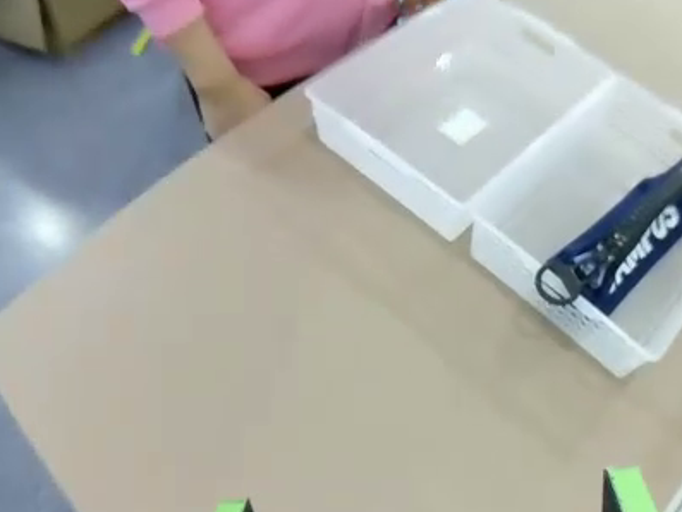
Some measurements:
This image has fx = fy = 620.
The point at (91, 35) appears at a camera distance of 88.0in.
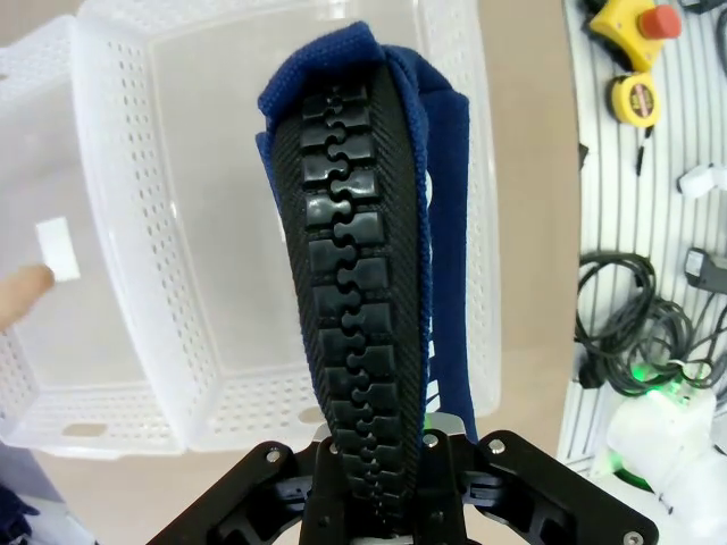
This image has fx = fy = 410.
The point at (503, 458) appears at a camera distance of 3.7in.
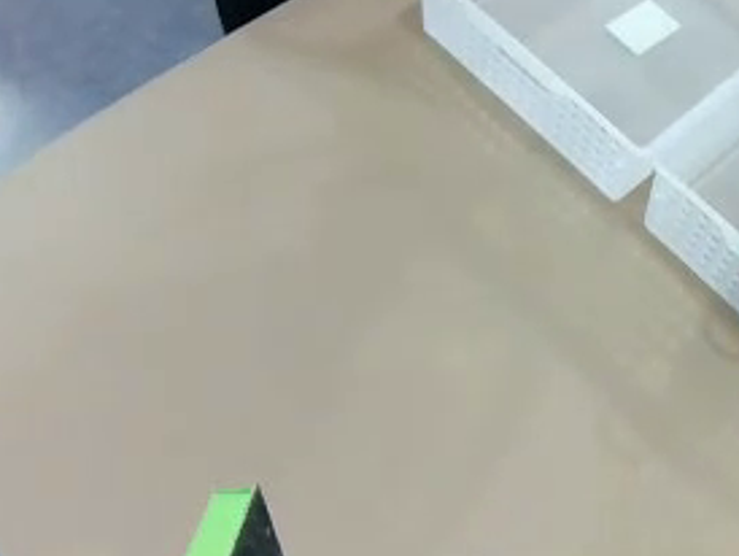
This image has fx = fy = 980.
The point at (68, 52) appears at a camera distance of 72.4in.
